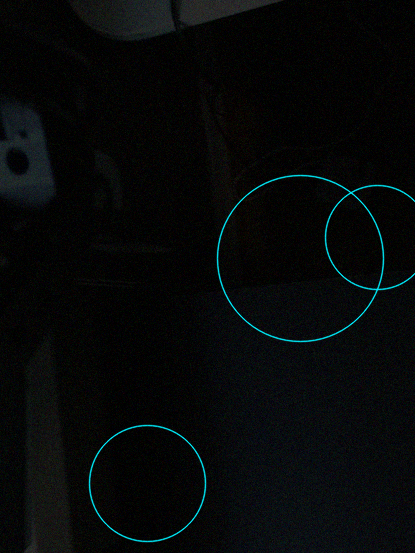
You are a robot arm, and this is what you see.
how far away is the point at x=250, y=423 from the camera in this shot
56.4 centimetres
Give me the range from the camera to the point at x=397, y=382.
51.7 centimetres
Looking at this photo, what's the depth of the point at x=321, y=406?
54.0 centimetres
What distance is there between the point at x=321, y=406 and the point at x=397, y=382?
7.5 centimetres
